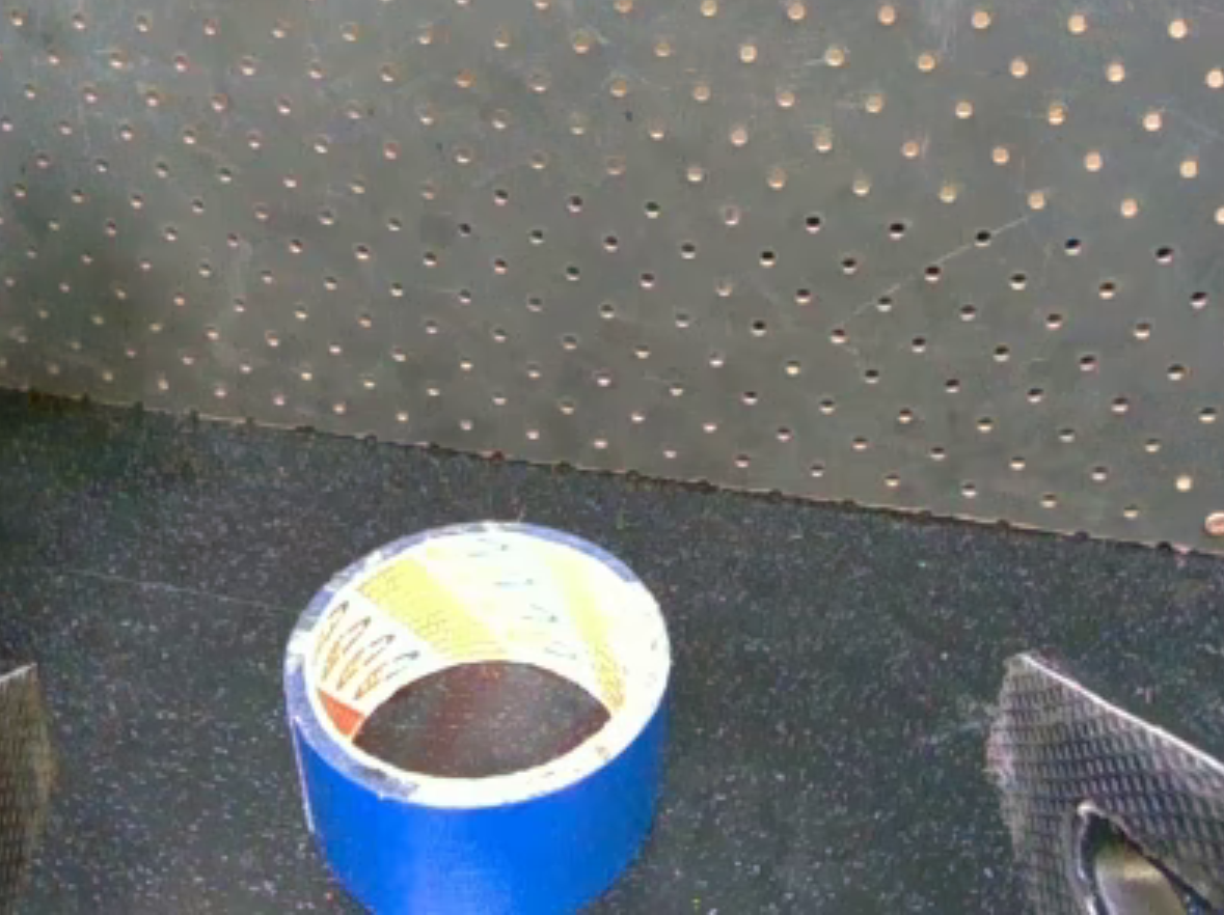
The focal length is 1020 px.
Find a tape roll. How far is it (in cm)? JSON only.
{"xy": [481, 648], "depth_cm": 29.8}
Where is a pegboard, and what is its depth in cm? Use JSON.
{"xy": [910, 166], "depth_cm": 30.9}
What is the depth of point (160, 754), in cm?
27.7
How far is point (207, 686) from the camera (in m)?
0.299
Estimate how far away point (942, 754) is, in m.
0.272
